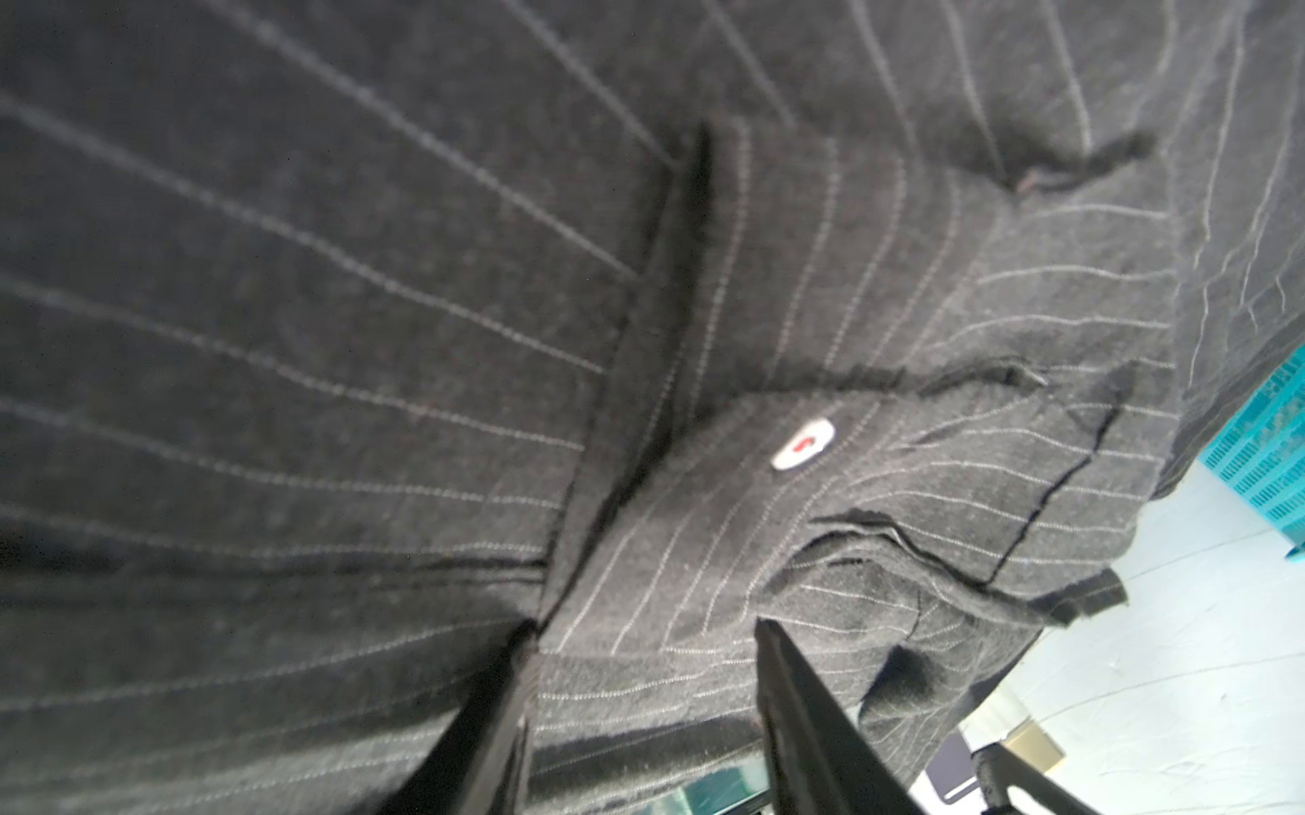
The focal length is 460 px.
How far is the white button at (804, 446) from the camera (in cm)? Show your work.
Real size ~ 1.2 cm
Opposite edges: (781, 470), (829, 421)
Size in pixels = sqrt((829 - 781)**2 + (470 - 421)**2) = 69 px
Distance = focal length * real size / size in pixels = 460 * 1.2 / 69 = 8.0 cm
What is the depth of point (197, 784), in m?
0.063
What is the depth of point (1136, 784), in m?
0.467
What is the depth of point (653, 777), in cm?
13.6
